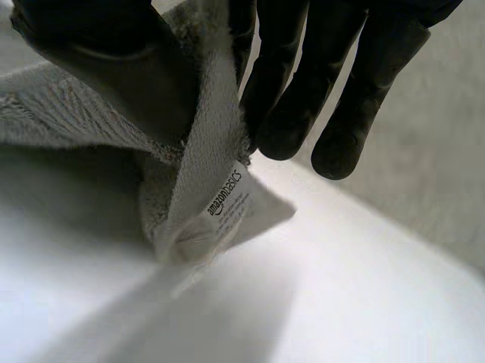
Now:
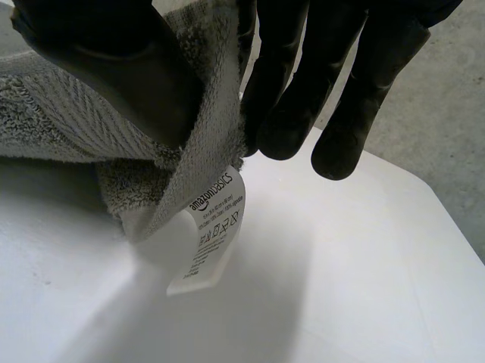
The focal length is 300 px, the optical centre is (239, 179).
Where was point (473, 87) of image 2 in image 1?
out of view
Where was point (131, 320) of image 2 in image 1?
out of view
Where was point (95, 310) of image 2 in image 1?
out of view
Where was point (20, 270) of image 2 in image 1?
out of view
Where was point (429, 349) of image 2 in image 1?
out of view
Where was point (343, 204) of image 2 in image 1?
[408, 312]
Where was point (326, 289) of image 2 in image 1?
out of view
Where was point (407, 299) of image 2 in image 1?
out of view
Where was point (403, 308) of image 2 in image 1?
out of view
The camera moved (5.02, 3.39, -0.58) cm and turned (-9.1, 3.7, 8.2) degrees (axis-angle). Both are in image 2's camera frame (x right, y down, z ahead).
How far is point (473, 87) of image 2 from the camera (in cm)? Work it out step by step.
Match in image 1: out of view, so can't triangulate
Depth ≈ 55.5 cm
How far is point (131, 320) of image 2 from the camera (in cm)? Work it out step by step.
Match in image 1: out of view, so can't triangulate
Depth ≈ 13.9 cm
